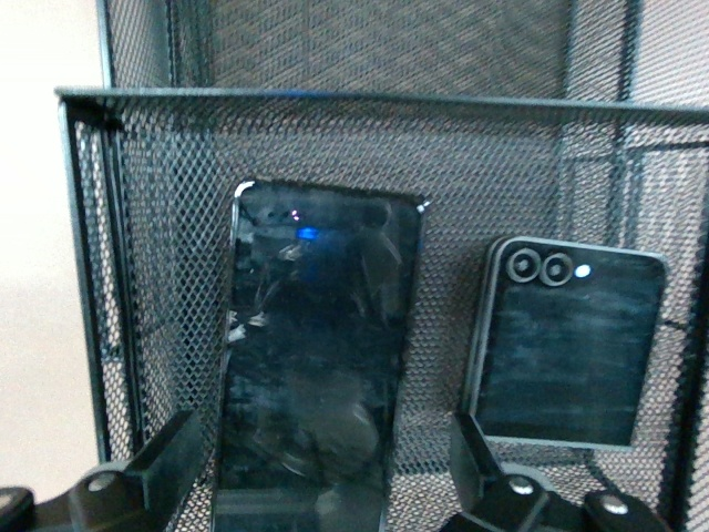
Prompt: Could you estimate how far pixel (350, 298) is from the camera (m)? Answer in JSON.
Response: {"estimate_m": 0.159}

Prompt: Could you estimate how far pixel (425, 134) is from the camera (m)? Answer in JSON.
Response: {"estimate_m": 0.166}

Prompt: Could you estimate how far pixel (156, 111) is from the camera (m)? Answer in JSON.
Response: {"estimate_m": 0.138}

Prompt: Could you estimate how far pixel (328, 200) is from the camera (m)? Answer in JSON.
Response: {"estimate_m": 0.153}

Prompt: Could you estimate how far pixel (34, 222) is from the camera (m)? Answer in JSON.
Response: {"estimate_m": 0.277}

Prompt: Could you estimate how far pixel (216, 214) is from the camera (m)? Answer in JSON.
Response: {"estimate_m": 0.191}

